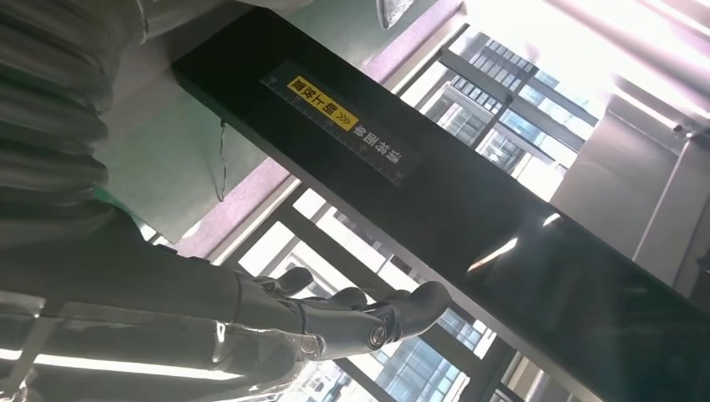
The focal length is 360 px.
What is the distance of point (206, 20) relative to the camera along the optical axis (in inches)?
13.80

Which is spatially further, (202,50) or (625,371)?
(202,50)

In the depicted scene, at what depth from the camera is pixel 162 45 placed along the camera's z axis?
0.333m

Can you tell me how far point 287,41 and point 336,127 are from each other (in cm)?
11.7

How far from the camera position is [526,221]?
0.310 meters

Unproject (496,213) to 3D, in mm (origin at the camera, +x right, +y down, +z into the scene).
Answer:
(123, 6, 311)

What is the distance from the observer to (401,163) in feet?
1.057

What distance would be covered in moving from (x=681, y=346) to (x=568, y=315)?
9.1 centimetres

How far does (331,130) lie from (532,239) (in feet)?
0.653

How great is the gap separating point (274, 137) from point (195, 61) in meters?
0.122

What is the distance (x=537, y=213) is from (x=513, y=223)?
26mm

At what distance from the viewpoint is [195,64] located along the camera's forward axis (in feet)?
1.164

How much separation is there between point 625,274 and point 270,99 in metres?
0.348

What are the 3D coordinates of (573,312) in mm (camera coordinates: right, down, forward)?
(176, 86, 286)

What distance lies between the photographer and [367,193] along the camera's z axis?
12.21 inches

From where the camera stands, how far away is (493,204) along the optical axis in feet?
1.029

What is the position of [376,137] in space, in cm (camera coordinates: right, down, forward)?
(2.1, -6.2, 33.1)

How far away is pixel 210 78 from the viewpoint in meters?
0.349

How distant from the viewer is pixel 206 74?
1.151 ft
